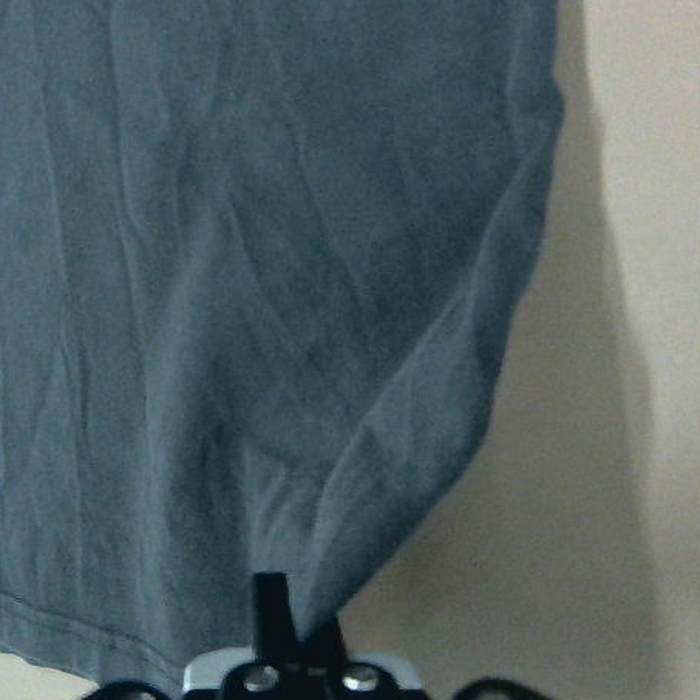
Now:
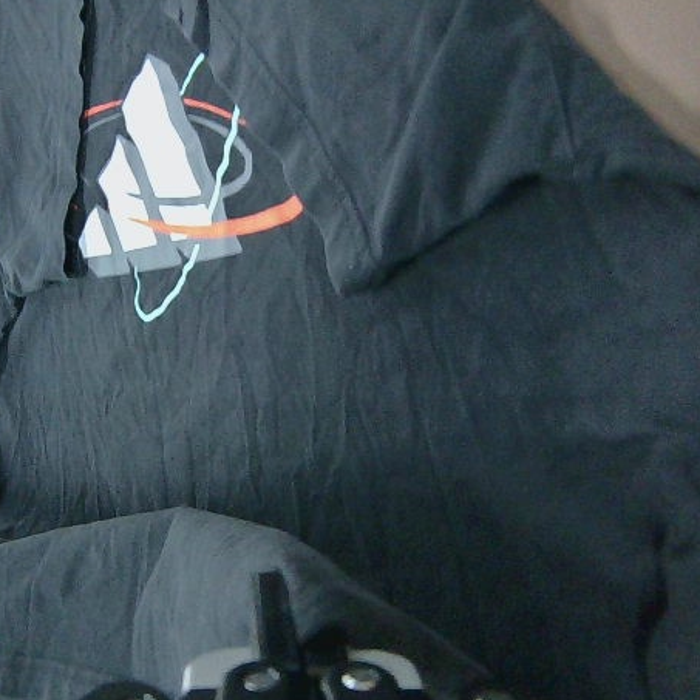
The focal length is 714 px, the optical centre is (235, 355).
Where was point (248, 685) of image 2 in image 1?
on the gripper
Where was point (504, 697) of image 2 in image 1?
on the gripper
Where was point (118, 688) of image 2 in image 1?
on the gripper
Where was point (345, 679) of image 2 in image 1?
on the gripper
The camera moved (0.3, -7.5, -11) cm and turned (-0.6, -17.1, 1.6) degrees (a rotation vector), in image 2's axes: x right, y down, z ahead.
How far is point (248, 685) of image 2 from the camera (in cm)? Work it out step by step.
In image 1: it moves with the camera, so can't triangulate
Estimated depth ≈ 10.4 cm
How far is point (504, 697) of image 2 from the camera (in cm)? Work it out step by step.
In image 1: it moves with the camera, so can't triangulate
Estimated depth ≈ 9.5 cm
